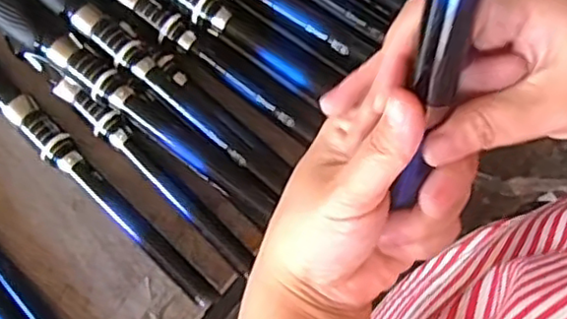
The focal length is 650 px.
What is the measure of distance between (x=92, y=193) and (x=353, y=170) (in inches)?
12.11

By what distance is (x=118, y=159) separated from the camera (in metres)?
0.519

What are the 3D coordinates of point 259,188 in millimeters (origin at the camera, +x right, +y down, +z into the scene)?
(-18, 22, 475)

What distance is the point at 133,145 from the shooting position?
511mm

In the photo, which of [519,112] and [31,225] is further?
[31,225]

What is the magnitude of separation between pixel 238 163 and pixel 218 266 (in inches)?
3.32

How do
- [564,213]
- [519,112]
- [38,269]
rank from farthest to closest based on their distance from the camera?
[38,269] > [564,213] > [519,112]

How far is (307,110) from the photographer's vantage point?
513mm

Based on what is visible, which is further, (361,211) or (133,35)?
(133,35)

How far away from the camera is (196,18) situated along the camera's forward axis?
1.688 ft

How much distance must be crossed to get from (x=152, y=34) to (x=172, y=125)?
90mm

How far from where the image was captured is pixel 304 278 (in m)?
0.281

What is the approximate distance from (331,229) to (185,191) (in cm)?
26.1

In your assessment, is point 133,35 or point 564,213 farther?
point 133,35

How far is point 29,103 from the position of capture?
1.699ft

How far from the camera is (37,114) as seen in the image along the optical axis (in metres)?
0.514

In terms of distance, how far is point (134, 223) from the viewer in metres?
0.499

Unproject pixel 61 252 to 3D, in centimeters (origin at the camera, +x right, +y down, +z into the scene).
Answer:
(-17.6, 7.4, 50.6)

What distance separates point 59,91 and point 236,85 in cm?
14.5

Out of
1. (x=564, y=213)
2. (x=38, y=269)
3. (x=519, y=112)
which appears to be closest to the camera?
(x=519, y=112)

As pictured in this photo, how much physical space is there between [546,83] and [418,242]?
0.084 m

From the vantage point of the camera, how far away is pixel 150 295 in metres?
0.499

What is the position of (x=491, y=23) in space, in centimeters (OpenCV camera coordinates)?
(7.5, -4.9, 23.9)
